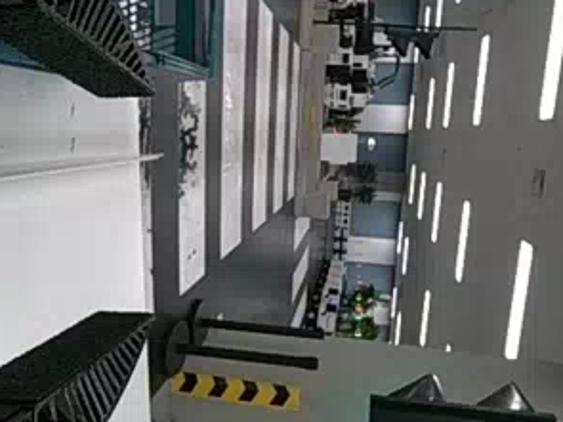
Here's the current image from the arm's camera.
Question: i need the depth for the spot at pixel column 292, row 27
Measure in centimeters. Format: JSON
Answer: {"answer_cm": 533.6}

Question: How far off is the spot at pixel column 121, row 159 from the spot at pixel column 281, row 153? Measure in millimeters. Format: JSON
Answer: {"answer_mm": 4847}

